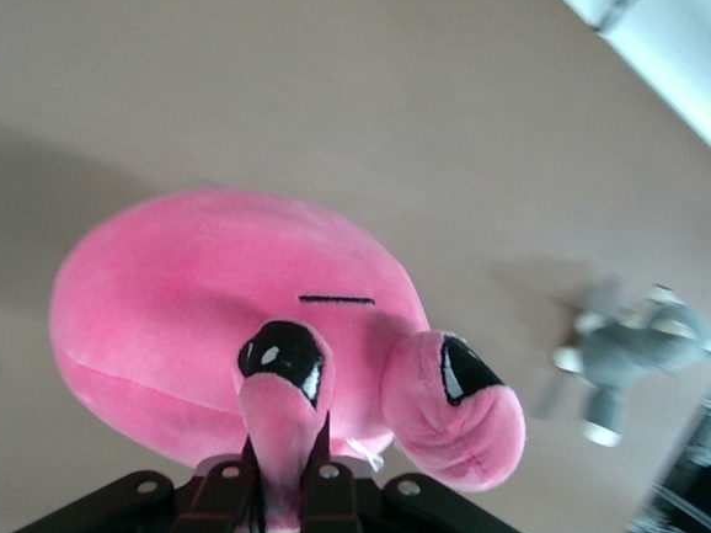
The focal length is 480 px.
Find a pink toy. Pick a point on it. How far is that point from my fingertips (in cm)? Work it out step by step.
Where the fingertips would meet: at (291, 455), depth ~ 16.4 cm
Pink toy: at (223, 315), depth ~ 18.7 cm
Forward = object depth - fingertip depth = 18.7 - 16.4 = 2.3 cm
Right of the fingertips ~ -2.8 cm
Down from the fingertips ~ -4.6 cm
Distance = sqrt(forward**2 + right**2 + down**2) = sqrt(2.3**2 + (-2.8)**2 + (-4.6)**2) = 5.9 cm
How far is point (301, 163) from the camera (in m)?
0.549
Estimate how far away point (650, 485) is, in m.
1.093
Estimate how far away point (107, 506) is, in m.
0.104
